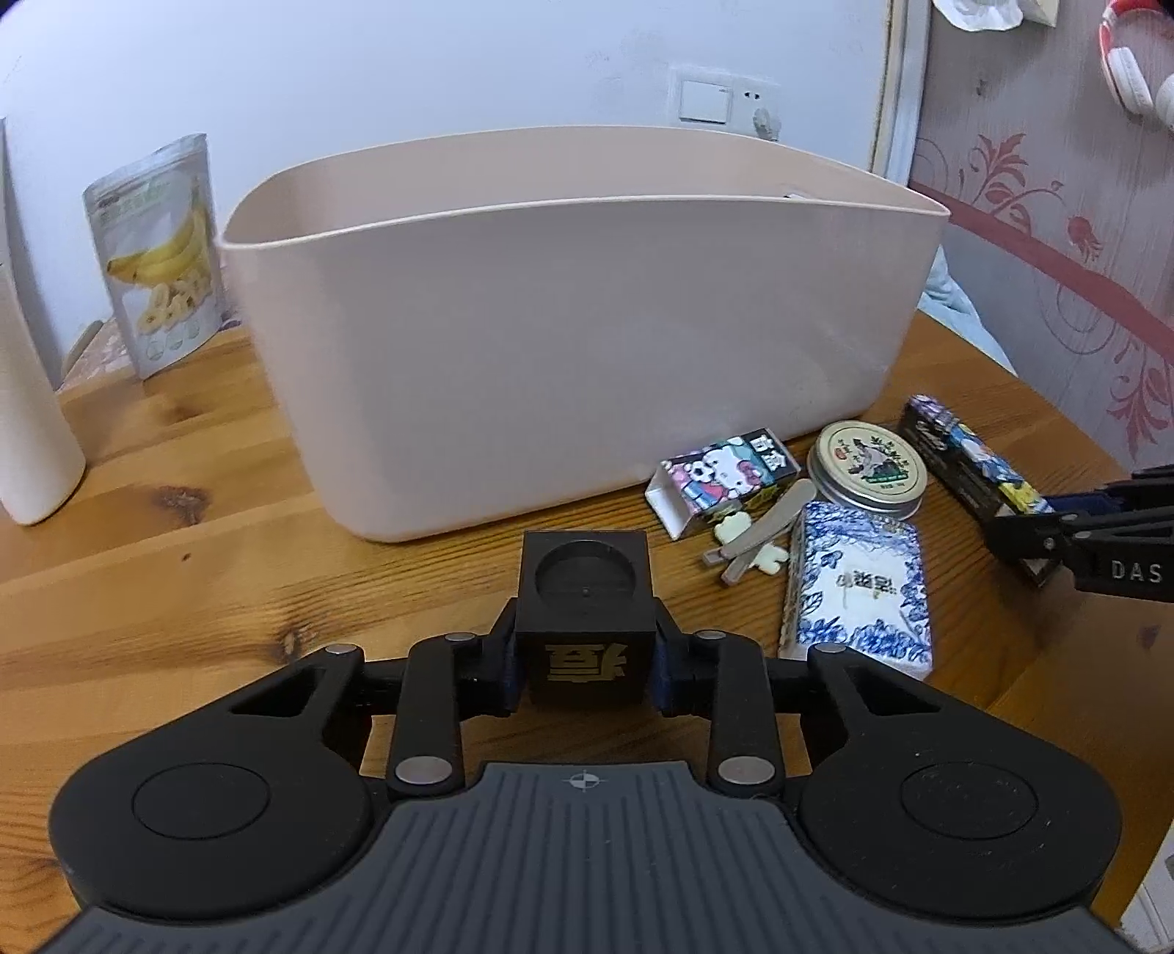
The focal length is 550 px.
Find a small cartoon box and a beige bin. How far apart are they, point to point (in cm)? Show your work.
Small cartoon box: pixel (695, 488), depth: about 18.6 cm
Beige bin: pixel (491, 326), depth: about 13.6 cm
Difference across the image: about 7.5 cm
Depth difference = 18.6 - 13.6 = 5.0 cm
Total distance = sqrt(difference across the image^2 + depth difference^2) = sqrt(7.5^2 + 5.0^2) = 9.0 cm
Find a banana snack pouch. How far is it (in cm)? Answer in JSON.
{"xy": [152, 227], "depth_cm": 25.0}
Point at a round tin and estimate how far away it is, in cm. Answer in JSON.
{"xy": [858, 465], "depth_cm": 20.4}
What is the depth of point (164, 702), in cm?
13.4
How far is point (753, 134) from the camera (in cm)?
60.7
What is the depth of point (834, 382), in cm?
21.8
